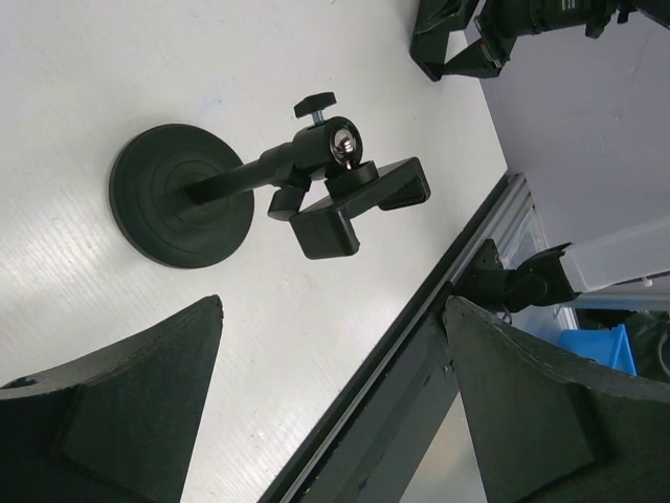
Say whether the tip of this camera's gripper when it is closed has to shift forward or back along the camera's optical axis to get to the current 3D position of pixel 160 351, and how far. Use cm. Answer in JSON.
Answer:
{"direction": "back", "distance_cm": 5.0}

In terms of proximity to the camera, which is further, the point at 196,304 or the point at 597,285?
the point at 597,285

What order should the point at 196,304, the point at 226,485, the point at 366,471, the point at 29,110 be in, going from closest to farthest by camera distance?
the point at 196,304 → the point at 29,110 → the point at 226,485 → the point at 366,471

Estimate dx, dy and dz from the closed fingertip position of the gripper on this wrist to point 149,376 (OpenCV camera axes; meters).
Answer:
(-0.042, 0.010, -0.056)

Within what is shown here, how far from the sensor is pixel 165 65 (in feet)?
1.033

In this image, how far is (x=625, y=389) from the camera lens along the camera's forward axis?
0.219 ft

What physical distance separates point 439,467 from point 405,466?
0.077 m

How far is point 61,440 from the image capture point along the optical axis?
6.5 centimetres

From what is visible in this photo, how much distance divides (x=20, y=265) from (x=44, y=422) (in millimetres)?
240

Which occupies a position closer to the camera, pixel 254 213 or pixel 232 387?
pixel 232 387

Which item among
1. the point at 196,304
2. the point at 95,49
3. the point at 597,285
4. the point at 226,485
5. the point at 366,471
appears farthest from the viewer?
the point at 597,285

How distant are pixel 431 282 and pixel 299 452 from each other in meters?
0.280

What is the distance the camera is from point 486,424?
110 millimetres

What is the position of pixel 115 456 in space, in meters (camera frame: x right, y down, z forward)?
(-0.044, 0.039, 0.080)

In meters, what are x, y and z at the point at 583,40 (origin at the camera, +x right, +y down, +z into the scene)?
(0.372, -0.329, 0.614)

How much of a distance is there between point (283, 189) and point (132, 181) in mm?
134

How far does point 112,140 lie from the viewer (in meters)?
0.286

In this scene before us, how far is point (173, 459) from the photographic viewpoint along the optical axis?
0.107 metres

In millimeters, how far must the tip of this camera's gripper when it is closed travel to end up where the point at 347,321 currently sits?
294

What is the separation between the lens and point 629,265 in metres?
0.458

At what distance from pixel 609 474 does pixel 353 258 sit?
39.0 centimetres

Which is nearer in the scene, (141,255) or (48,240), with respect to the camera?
(48,240)

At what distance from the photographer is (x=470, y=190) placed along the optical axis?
64.3 centimetres

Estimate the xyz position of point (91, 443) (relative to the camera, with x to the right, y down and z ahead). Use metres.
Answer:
(-0.044, 0.033, 0.072)

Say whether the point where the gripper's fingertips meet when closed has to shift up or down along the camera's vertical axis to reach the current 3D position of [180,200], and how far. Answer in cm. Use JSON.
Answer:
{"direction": "up", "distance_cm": 5.9}

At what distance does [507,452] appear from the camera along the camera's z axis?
9.6 centimetres

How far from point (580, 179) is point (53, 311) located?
798mm
